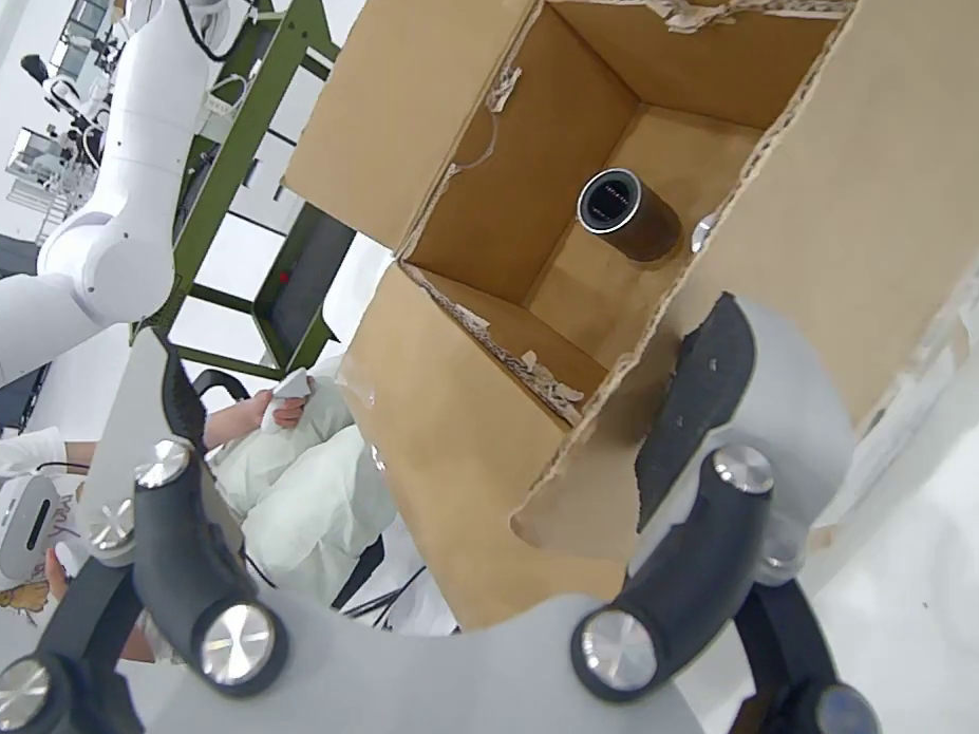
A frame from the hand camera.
how big is the dark cylinder at (632, 237) lengthwise
Give it in millimetres. A rough figure will do.
87 mm
will need to grip the dark cylinder at (632, 237), how wide is it
Give it in millimetres. A rough figure will do.
47 mm
Looking at this photo, what's the depth of the dark cylinder at (632, 237)? Give it in millimetres. A rough figure will do.
373 mm
